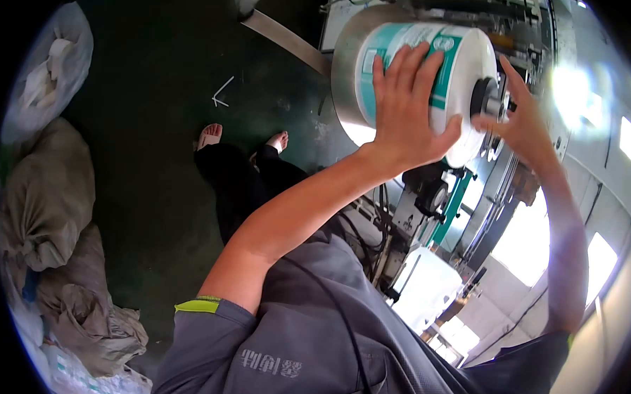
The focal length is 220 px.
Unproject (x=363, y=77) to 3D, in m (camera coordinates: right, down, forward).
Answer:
(0.077, -0.196, 0.308)

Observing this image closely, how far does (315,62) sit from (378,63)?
0.11 m

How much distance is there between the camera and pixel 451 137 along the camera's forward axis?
218mm

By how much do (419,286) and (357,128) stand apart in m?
1.04

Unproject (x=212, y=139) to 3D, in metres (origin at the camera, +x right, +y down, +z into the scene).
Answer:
(-0.564, -0.316, 1.062)

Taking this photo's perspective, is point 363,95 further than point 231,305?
Yes

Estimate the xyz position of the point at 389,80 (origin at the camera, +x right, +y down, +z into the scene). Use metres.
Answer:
(0.094, -0.152, 0.239)

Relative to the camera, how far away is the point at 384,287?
1173 mm

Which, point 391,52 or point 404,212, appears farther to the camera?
point 404,212

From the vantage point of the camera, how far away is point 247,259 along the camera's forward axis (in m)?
0.26

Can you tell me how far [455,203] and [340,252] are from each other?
78.7 centimetres

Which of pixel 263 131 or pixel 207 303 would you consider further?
pixel 263 131

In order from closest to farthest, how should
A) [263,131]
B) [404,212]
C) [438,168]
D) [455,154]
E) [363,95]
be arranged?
[455,154] < [363,95] < [438,168] < [404,212] < [263,131]

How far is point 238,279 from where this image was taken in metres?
0.24

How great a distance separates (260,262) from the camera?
27.7 centimetres

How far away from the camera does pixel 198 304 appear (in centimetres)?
19.2

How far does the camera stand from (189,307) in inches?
7.58

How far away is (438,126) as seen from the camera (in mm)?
232

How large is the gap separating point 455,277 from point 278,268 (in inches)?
40.01

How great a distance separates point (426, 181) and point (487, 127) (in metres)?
0.62

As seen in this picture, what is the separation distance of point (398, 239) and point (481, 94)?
99.2 centimetres

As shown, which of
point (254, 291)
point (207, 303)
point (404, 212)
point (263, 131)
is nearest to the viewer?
point (207, 303)

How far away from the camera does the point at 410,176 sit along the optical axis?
2.832 ft
